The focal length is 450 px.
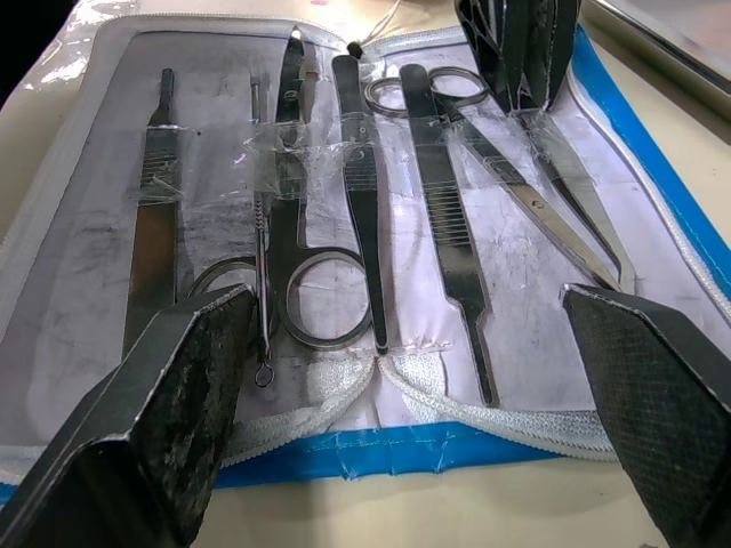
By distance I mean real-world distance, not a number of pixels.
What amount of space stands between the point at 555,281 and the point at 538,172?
0.037 meters

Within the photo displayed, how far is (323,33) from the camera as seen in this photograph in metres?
0.171

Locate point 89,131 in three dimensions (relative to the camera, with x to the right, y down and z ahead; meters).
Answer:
(-0.081, -0.041, 0.129)

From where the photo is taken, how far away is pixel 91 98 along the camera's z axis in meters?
0.138

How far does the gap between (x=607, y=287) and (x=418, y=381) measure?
0.050 meters

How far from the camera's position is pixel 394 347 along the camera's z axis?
9.7cm

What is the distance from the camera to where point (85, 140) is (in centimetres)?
12.7

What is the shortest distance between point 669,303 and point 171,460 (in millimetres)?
107

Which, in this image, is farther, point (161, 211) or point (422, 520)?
point (161, 211)

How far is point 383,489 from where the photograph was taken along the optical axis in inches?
3.25

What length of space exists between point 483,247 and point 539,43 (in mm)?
70

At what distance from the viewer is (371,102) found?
5.72 inches

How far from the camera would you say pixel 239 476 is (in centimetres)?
8.2

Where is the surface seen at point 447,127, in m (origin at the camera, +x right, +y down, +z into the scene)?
(0.025, -0.044, 0.137)

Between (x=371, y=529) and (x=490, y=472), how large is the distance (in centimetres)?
2.4

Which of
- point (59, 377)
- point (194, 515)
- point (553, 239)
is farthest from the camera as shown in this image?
point (553, 239)

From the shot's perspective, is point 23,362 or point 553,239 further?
point 553,239

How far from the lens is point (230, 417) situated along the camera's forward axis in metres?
0.081

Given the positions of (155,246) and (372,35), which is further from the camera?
(372,35)

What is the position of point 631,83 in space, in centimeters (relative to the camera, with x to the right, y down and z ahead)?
(9.7, -6.9, 16.3)

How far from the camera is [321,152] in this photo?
12.7 cm

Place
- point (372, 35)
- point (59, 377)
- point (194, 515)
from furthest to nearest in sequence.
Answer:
point (372, 35)
point (59, 377)
point (194, 515)

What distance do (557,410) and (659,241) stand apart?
0.056m
